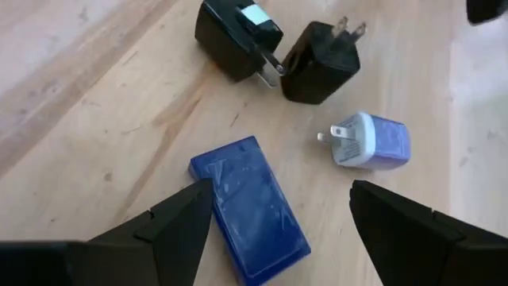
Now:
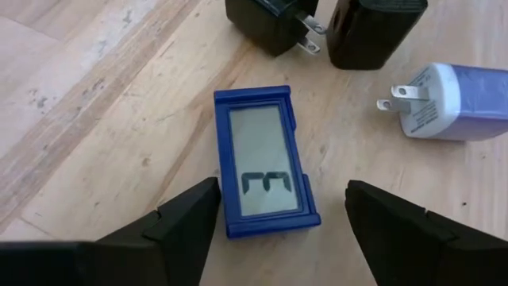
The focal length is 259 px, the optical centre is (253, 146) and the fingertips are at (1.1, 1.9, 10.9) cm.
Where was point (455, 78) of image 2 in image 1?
[373, 127]
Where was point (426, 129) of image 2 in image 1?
[351, 161]
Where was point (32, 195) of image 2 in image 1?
out of view
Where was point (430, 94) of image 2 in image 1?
[356, 135]
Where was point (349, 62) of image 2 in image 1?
[299, 98]
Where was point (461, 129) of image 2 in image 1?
[373, 162]
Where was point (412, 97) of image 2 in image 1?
[344, 136]
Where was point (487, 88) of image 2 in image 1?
[391, 136]
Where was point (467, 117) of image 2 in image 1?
[379, 156]
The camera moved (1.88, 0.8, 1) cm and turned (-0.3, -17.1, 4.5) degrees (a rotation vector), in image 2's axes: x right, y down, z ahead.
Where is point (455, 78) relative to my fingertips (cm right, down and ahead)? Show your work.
Same point in image 1: (373, 127)
Lens distortion: small
With the camera's turn undone = (373, 127) rotated by (0.3, 17.1, -4.5) degrees = (483, 106)
Disparity in x = 483 - 455 = 28 px
Pixels from centre = 483 - 253 = 230 px
Depth = (focal length * move right - pixels from centre * move ahead) / disparity = (259 * 1.88 - 230 * 1) / 28 = (486.92 - 230) / 28 = 256.92 / 28 = 9.2 cm
Right of the camera = (x - centre x) * depth / focal length = (455 - 253) * 9.2 / 259 = 7.2 cm
Down from the camera = (y - centre y) * depth / focal length = (78 - 146) * 9.2 / 259 = -2.4 cm
Offset = (right, down, depth) - fingertips = (7.2, -2.4, 9.2) - (1.1, 1.9, 10.9) = (6.1, -4.3, -1.7) cm
Would the fingertips close on that exact spot? no
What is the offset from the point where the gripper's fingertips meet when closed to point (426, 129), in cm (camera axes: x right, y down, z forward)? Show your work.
Same point in image 1: (351, 161)
Lens distortion: small
With the camera's turn undone = (351, 161) rotated by (0.3, 17.1, -4.5) degrees = (455, 150)
Disparity in x = 455 - 426 = 29 px
Pixels from centre = 455 - 253 = 202 px
Depth = (focal length * move right - pixels from centre * move ahead) / disparity = (259 * 1.88 - 202 * 1) / 29 = (486.92 - 202) / 29 = 284.92 / 29 = 9.8 cm
Right of the camera = (x - centre x) * depth / focal length = (426 - 253) * 9.8 / 259 = 6.5 cm
Down from the camera = (y - centre y) * depth / focal length = (129 - 146) * 9.8 / 259 = -0.6 cm
Offset = (right, down, depth) - fingertips = (6.5, -0.6, 9.8) - (1.1, 1.9, 10.9) = (5.4, -2.5, -1.1) cm
Would the fingertips close on that exact spot? no
